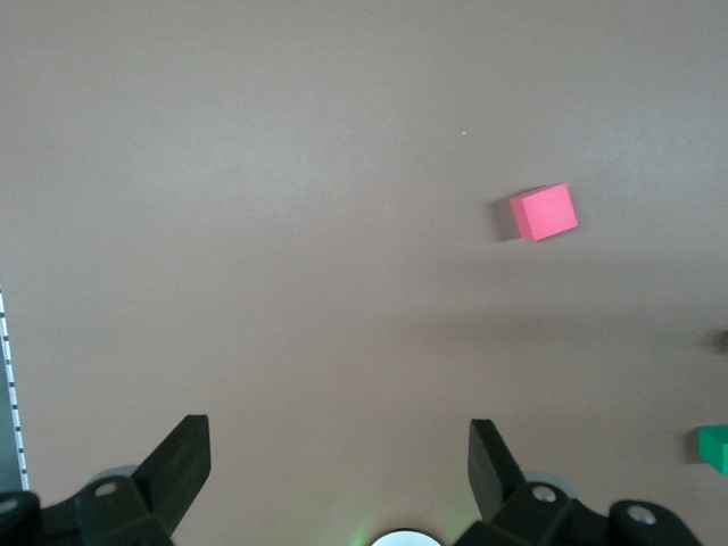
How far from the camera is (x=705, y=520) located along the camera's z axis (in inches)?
27.46

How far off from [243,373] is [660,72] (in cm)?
74.2

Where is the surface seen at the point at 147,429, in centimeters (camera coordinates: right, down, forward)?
(-36.4, 25.1, 72.4)

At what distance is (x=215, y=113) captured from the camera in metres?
0.635

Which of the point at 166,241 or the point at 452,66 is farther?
the point at 166,241

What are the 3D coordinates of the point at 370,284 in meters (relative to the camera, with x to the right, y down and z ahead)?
(0.004, 0.011, 0.665)

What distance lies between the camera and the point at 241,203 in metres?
0.655

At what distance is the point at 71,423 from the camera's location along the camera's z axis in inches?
28.73

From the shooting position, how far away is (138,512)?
0.096m

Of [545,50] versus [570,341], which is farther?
[570,341]

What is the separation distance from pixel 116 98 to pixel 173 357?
39.9 cm

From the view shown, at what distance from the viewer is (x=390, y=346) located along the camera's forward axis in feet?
2.226

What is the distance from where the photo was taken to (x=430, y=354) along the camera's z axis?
67.7cm

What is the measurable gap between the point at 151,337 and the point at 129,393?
0.106m

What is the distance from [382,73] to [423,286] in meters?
0.308

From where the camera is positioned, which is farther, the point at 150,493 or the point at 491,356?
the point at 491,356

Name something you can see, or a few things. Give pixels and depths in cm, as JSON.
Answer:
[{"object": "red cube", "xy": [544, 212], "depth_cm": 57.6}]

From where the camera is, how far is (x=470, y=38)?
60.1 cm
